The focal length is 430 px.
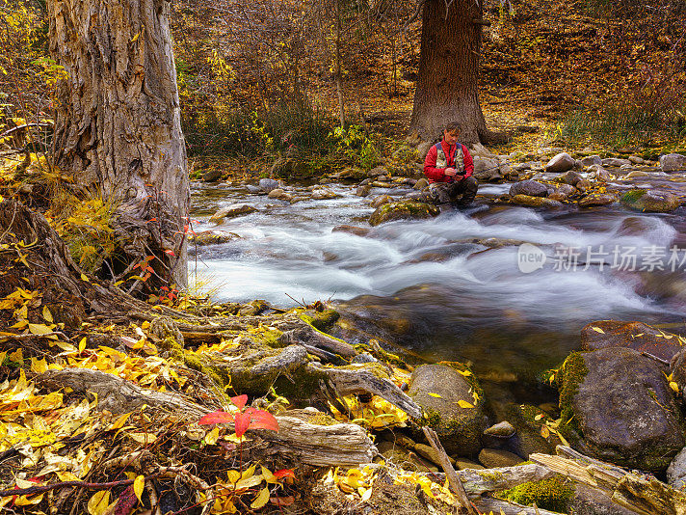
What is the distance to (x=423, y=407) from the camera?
2.73m

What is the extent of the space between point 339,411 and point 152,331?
42.9 inches

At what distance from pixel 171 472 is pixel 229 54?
11338 mm

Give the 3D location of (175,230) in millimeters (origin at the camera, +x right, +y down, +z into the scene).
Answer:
(-1227, -201, 3186)

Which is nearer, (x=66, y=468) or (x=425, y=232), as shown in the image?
(x=66, y=468)

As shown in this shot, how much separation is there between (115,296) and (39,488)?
1.41m

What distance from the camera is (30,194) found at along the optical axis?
3030 mm

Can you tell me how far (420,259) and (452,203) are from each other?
8.60ft

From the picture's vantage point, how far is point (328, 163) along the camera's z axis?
11909 millimetres

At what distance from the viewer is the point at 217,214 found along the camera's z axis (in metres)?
8.39

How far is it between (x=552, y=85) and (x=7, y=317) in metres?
18.7

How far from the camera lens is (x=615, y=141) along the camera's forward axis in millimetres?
11733

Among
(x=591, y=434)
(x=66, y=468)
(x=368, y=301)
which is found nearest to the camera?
(x=66, y=468)

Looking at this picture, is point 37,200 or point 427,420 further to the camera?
point 37,200

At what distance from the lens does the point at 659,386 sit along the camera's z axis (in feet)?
9.09

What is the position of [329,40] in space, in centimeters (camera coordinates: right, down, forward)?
(-37, -576, 1149)

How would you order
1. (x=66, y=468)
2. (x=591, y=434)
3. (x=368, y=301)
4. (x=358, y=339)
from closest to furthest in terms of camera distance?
(x=66, y=468), (x=591, y=434), (x=358, y=339), (x=368, y=301)

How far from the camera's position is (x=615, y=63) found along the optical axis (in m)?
16.8

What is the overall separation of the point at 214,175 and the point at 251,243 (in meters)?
5.81

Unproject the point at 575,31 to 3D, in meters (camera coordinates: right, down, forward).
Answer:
(10.15, -9.85, 18.82)

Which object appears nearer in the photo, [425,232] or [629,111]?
[425,232]

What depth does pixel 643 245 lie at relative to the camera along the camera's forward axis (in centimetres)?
589

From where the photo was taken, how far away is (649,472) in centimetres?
252
